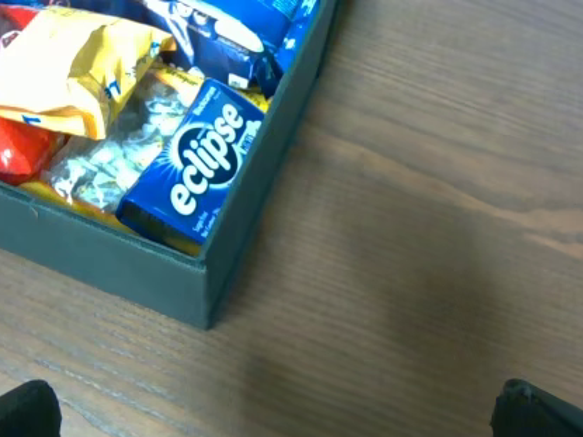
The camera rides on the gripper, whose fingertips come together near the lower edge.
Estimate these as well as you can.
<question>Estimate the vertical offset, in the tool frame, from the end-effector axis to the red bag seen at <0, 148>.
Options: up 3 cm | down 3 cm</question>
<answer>up 3 cm</answer>
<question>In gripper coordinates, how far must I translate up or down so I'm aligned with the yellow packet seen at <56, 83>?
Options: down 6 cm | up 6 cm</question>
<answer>up 6 cm</answer>
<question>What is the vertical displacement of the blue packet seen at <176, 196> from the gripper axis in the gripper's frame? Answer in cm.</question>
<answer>Up 2 cm</answer>
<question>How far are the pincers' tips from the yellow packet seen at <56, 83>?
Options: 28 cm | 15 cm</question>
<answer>15 cm</answer>
